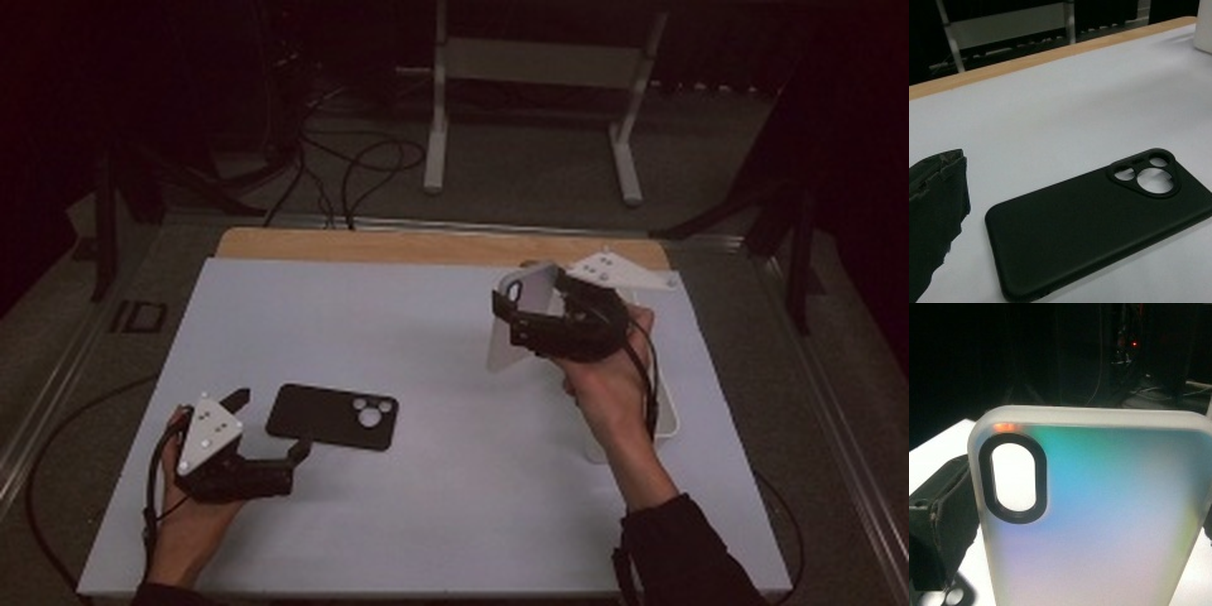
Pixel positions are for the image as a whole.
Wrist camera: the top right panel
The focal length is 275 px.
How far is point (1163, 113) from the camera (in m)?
0.31
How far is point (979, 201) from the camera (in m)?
0.23
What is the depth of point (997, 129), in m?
0.30
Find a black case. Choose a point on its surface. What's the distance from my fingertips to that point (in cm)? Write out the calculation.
Where the fingertips would meet: pixel (1100, 170), depth: about 11.4 cm
Black case: pixel (1093, 221), depth: about 19.3 cm
Forward = object depth - fingertip depth = 19.3 - 11.4 = 7.9 cm
Right of the fingertips: about 0.2 cm
Down from the fingertips: about 4.2 cm
Straight-line distance = sqrt(forward^2 + right^2 + down^2) = sqrt(7.9^2 + 0.2^2 + 4.2^2) = 8.9 cm
